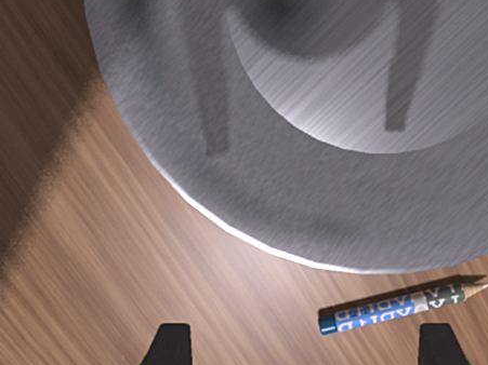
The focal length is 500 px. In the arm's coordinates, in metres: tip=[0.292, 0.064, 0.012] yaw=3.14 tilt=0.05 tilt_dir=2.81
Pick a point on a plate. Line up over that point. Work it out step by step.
Plate: pixel (357, 31)
Spot straight below the gripper: (296, 227)
Error right in the image ~ 0.027 m
Error up in the image ~ 0.086 m
Image right, in the arm's axes = (cos(yaw), sin(yaw)) = (cos(3.14), sin(3.14)) = (-1.000, 0.002)
Image up, in the arm's axes = (-sin(yaw), cos(yaw)) = (-0.002, -1.000)
Move = error right * image right + error up * image up = 0.027 * (-1.000, 0.002) + 0.086 * (-0.002, -1.000) = (-0.027, -0.086) m
New position = tip + move = (0.292, 0.064) + (-0.027, -0.086) = (0.265, -0.022) m
Length of the move = sqrt((-0.027)**2 + (-0.086)**2) = 0.090 m
Already lined up (within 0.02 m)? 0.090 >= 0.02, so no
